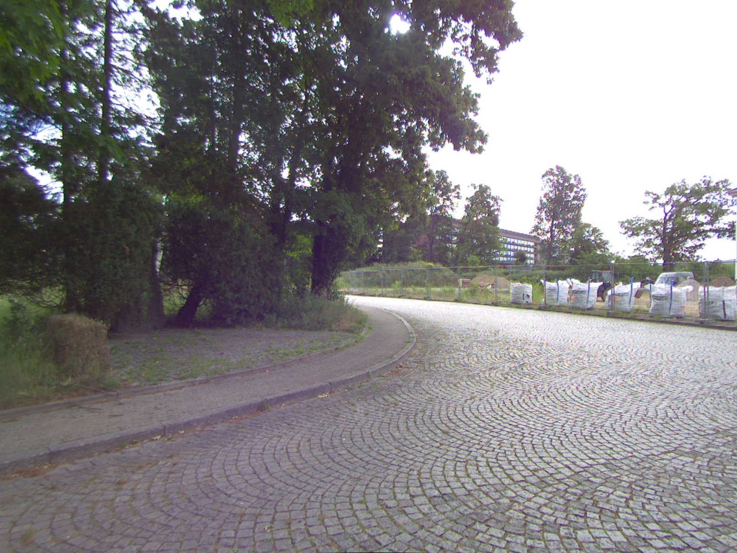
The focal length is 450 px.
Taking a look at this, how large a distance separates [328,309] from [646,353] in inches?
322

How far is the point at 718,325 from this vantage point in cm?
1371

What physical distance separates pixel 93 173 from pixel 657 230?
82.7 m

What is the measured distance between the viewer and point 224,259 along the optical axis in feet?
39.1

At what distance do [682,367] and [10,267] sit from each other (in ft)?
41.3

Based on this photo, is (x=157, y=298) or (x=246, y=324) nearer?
(x=246, y=324)

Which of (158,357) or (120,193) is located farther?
(120,193)

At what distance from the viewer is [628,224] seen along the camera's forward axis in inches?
3014

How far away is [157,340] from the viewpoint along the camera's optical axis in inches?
377

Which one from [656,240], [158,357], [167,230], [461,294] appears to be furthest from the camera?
[656,240]

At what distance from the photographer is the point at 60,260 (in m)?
8.84

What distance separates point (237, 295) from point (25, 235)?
4765 mm

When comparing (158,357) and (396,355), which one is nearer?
(158,357)

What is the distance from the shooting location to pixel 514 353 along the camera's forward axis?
9082mm

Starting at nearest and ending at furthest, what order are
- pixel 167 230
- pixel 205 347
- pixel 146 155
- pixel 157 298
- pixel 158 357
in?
pixel 158 357 < pixel 205 347 < pixel 146 155 < pixel 167 230 < pixel 157 298

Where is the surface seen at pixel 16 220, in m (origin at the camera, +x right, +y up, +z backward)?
(-6.86, 1.05, -8.99)

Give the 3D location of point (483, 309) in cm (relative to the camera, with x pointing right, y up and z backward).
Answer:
(487, -135, -1906)

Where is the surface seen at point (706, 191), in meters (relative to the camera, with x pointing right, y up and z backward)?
(55.48, 13.51, -73.46)

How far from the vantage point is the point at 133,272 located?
1009cm

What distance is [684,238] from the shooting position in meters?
77.0

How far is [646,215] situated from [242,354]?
286 feet

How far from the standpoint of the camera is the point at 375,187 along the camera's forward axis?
21430 mm

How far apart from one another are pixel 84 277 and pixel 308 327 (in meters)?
5.20
